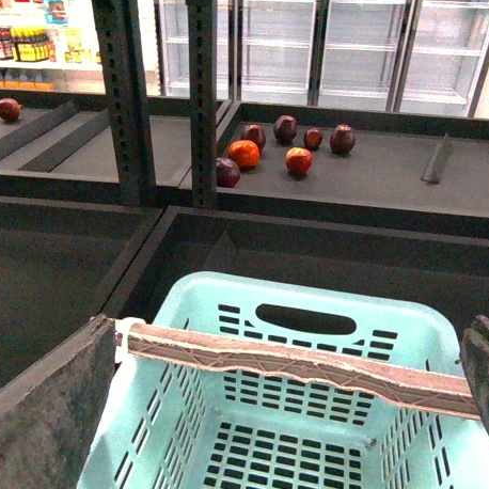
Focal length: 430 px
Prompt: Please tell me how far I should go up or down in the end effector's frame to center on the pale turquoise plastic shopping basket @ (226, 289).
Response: It's 21.6 cm down in the gripper's frame.

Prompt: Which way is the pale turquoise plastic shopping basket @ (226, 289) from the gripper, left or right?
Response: From what I can see, left.

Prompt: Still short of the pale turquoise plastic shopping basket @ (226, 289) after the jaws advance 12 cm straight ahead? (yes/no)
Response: yes

